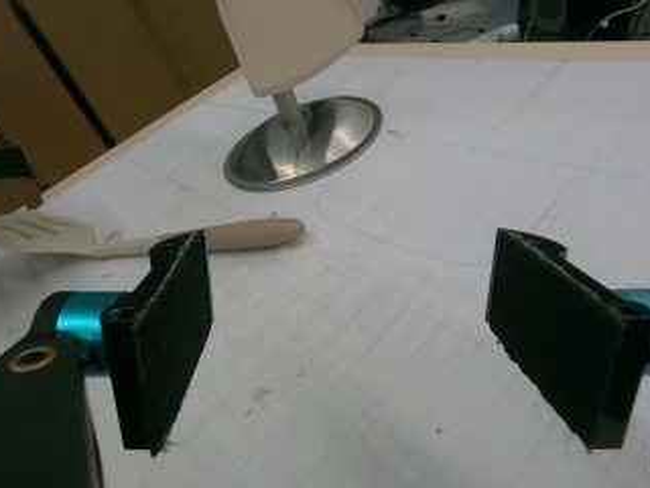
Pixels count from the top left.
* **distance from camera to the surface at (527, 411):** 170 mm
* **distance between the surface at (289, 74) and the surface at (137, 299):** 272 mm
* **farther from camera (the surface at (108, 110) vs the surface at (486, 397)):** the surface at (108, 110)
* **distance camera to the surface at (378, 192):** 303 mm
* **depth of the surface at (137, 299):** 73 mm
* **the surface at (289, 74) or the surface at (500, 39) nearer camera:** the surface at (289, 74)
